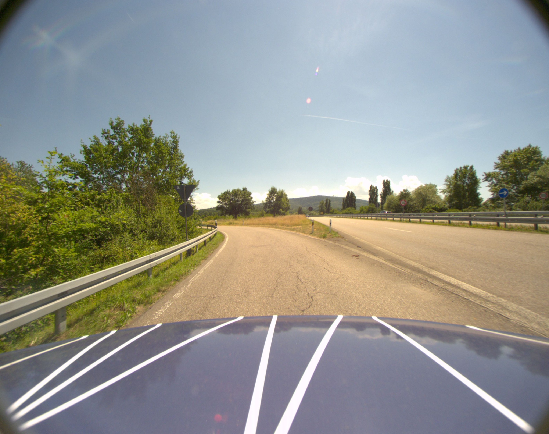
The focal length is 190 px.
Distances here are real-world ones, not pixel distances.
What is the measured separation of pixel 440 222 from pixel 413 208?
5088cm

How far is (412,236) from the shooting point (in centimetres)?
1112

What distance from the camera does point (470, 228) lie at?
13114 mm

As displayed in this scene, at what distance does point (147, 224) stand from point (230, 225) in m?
28.7

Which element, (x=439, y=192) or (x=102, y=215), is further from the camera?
(x=439, y=192)

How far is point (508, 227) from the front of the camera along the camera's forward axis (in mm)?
12163

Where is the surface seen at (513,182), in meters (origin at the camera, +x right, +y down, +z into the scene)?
(38.20, -5.86, 30.94)

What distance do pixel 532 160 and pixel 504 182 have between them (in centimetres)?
412

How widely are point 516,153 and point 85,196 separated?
54159mm

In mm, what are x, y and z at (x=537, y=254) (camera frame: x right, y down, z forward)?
(7982, 1085, 5880)

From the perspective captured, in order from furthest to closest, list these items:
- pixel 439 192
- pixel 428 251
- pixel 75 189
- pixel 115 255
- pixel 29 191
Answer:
pixel 439 192 → pixel 115 255 → pixel 428 251 → pixel 75 189 → pixel 29 191

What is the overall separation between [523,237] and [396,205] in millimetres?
61126

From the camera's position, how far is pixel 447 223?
17.3 meters

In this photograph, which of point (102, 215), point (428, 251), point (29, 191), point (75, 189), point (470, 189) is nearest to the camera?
point (29, 191)

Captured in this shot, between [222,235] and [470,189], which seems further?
[470,189]

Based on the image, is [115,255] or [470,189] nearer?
[115,255]

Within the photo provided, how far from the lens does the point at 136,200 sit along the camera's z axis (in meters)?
11.2

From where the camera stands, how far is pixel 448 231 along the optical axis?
12.5 meters

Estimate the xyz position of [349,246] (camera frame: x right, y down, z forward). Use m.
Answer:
(3.44, 1.26, 8.94)

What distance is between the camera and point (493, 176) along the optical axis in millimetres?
34439

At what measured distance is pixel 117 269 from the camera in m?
6.80

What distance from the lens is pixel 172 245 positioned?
10552mm

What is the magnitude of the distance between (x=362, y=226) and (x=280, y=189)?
2920cm
